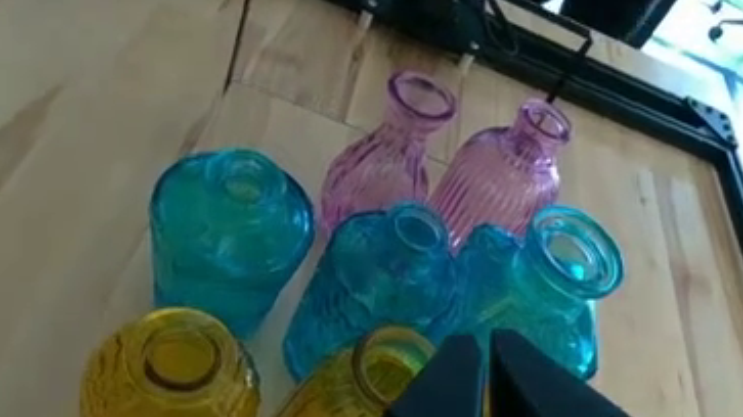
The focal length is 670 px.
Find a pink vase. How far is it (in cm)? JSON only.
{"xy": [377, 170], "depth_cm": 36.1}
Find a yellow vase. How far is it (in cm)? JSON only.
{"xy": [168, 391], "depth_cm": 21.4}
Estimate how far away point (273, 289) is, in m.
0.29
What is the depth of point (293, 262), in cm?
29.2
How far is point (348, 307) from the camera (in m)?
0.29
